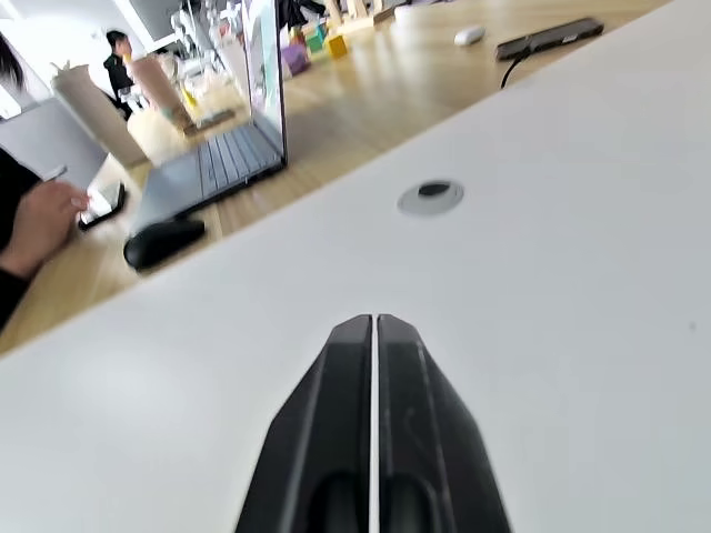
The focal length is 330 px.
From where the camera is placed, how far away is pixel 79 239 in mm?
534

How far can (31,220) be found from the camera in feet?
1.681

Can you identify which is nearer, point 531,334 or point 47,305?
point 531,334

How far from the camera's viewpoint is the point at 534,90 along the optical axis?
371mm

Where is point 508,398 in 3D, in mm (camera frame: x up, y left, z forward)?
(-55, -73, 169)

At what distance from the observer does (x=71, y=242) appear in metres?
0.533

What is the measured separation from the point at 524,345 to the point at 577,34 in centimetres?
48.4

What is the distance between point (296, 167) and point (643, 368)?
1.393ft

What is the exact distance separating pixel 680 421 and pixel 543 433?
0.179 ft

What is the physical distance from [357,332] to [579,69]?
17.81 inches

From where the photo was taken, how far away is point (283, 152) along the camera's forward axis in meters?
0.469

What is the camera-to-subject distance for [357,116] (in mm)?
512

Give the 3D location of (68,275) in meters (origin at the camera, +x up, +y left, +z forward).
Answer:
(0.018, 0.395, 0.451)

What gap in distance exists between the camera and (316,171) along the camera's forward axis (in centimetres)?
42.7

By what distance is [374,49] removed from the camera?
2.523 ft

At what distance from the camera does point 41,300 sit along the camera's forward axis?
1.404 feet

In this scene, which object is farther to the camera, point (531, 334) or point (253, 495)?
point (531, 334)

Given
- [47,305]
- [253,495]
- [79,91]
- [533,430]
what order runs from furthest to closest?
[79,91] → [47,305] → [533,430] → [253,495]

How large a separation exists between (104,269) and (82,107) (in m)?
0.537

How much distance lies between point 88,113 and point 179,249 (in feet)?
1.971

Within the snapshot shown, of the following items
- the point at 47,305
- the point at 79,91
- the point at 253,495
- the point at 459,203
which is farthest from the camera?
the point at 79,91

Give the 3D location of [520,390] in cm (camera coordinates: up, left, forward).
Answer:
(-5.1, -7.9, 16.9)

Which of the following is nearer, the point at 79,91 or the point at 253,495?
the point at 253,495
